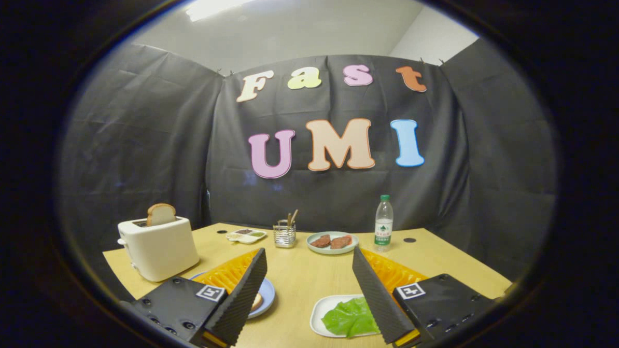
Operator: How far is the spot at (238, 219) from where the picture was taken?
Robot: 101.7 cm
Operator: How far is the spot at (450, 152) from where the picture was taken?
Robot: 76.4 cm
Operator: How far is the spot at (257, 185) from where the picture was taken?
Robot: 102.1 cm
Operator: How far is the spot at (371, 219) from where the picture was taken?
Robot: 86.6 cm
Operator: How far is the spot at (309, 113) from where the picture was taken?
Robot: 101.2 cm
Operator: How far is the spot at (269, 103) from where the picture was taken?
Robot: 107.6 cm
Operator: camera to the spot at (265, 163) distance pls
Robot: 102.6 cm
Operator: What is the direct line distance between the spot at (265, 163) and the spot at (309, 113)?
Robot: 45.4 cm
